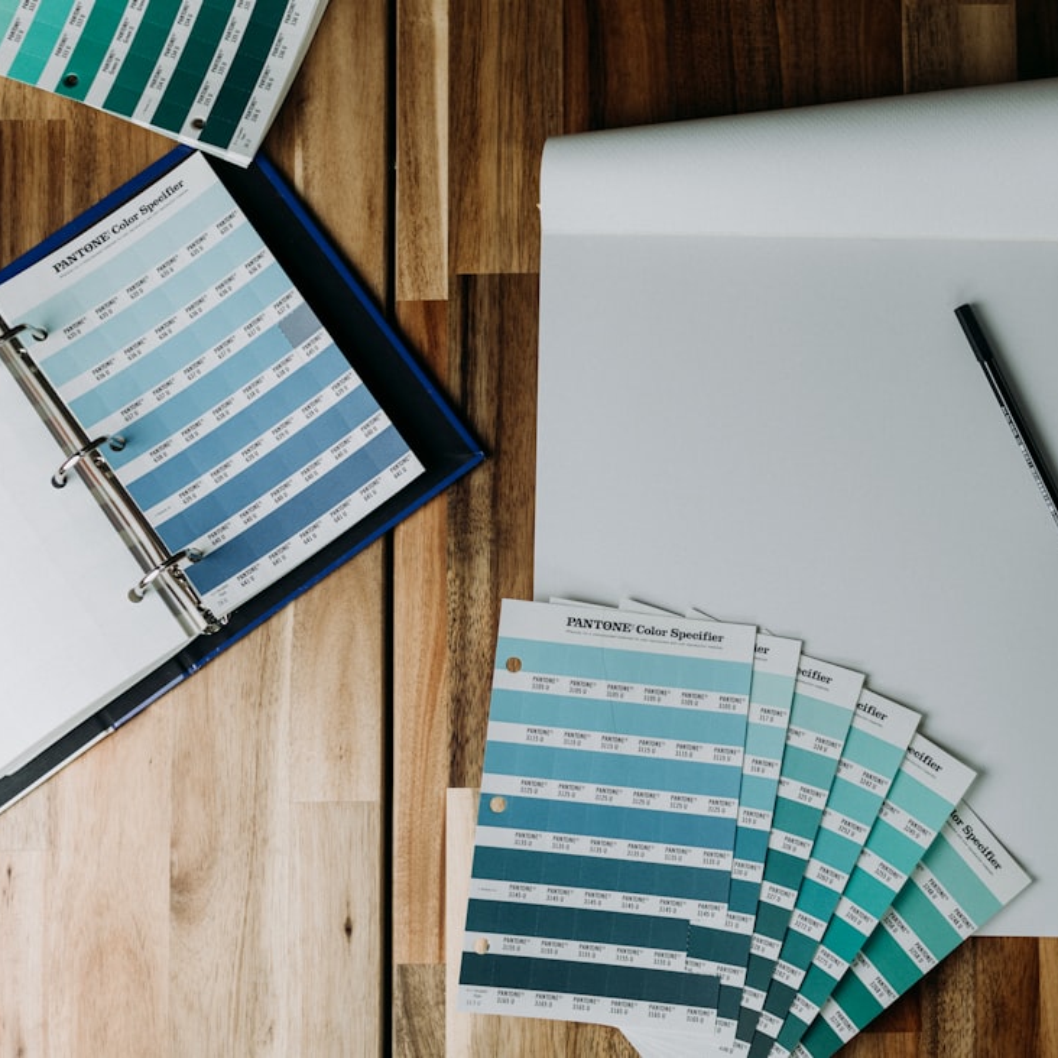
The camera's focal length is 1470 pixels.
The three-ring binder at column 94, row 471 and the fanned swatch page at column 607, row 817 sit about 297 mm from each other.
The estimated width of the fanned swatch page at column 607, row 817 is 121 mm.
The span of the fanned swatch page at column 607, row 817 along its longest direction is 193 mm.
